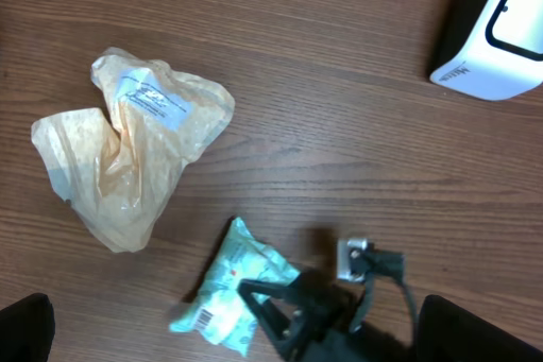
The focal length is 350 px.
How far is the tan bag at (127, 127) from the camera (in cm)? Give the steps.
Actual span ≈ 16.1 cm
Edges: (73, 208), (169, 67)
Span in the image = sqrt((169 - 73)^2 + (208 - 67)^2) = 171 px
Distance = focal length * actual span / span in the image = 350 * 16.1 / 171 = 33.0 cm
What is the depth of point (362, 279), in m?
0.286
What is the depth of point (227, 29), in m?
0.362
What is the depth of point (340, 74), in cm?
37.3
